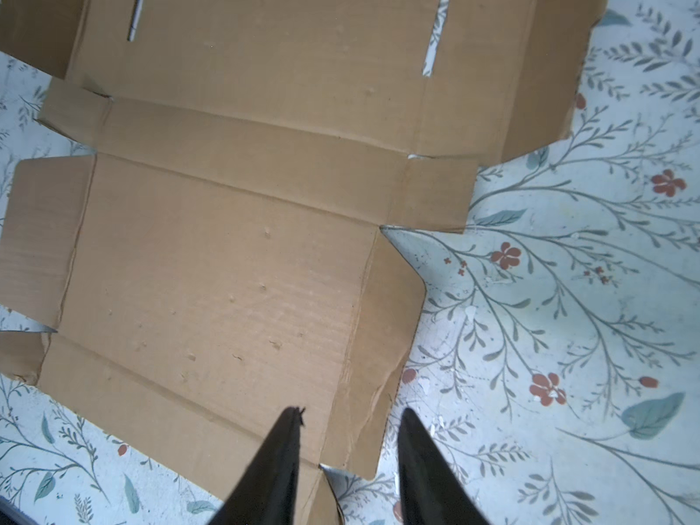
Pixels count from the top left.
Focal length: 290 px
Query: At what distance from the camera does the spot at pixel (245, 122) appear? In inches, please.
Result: Around 9.1 inches.
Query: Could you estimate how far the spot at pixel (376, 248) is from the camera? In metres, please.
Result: Somewhere near 0.201 metres.
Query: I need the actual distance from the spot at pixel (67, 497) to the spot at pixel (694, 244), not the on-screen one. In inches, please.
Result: roughly 19.3 inches
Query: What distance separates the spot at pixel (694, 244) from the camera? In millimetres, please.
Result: Close to 159 millimetres.
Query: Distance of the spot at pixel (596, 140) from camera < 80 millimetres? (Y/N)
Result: N.
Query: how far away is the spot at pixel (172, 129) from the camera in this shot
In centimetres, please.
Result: I'd say 25.0 centimetres.
